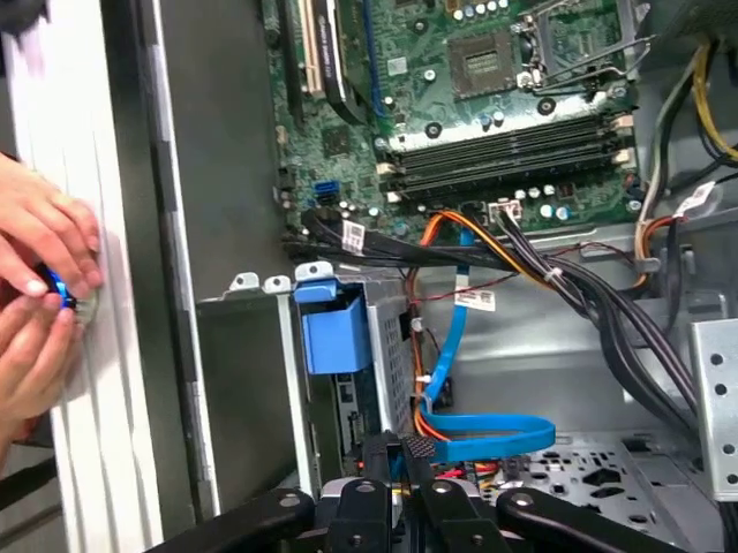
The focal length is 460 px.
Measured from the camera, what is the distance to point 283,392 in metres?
0.320

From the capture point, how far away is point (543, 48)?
29.5 centimetres

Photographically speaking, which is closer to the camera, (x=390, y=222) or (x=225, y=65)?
(x=225, y=65)

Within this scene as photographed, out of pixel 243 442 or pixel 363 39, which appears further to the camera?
pixel 363 39

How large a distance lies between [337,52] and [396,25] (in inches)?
3.46

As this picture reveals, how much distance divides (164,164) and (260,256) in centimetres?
10.4

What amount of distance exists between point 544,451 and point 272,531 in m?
0.265

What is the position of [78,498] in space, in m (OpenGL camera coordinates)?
(-0.282, -0.213, -0.444)

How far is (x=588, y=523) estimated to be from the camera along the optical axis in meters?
0.098

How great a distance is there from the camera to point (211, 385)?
0.776ft

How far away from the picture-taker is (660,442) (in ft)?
0.971

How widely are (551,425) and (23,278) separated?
404 millimetres

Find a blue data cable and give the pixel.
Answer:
[496,445]

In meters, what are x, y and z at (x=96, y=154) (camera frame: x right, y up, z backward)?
(-0.258, 0.121, -0.434)

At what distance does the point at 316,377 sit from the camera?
0.663ft

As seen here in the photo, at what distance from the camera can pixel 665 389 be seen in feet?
0.697

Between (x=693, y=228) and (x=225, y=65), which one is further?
(x=225, y=65)

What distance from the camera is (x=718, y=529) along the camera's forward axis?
198 millimetres
